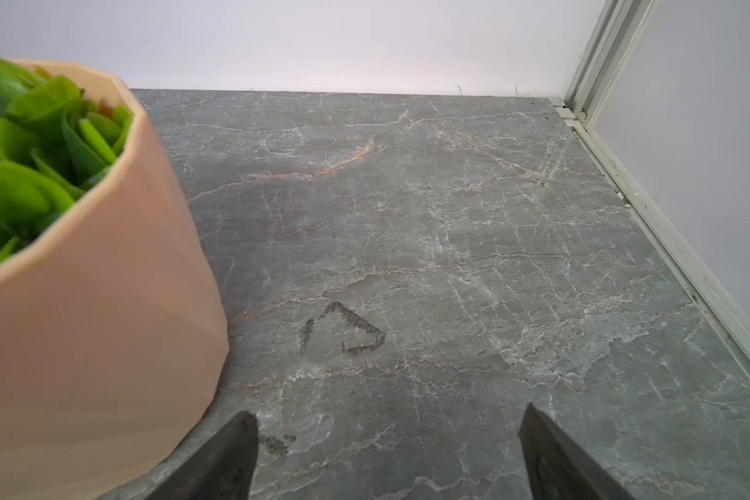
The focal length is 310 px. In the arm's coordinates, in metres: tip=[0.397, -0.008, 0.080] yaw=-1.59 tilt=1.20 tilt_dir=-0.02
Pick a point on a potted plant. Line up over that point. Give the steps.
Potted plant: at (84, 344)
Going straight down, the gripper lands at: (386, 473)
Error right in the picture ≈ -0.079 m
Error up in the picture ≈ 0.010 m
Picture right, in the arm's axes = (cos(yaw), sin(yaw)) = (cos(-1.59), sin(-1.59)) = (-0.019, -1.000)
Picture up, in the arm's axes = (-sin(yaw), cos(yaw)) = (1.000, -0.019)
Move = error right × picture right + error up × picture up = -0.079 × (-0.019, -1.000) + 0.010 × (1.000, -0.019) = (0.012, 0.079) m
Target = tip + move = (0.397, -0.008) + (0.012, 0.079) = (0.409, 0.071) m
Length of the move = √(0.012² + 0.079²) = 0.080 m
Already lined up (within 0.02 m)? 0.080 ≥ 0.02, so no
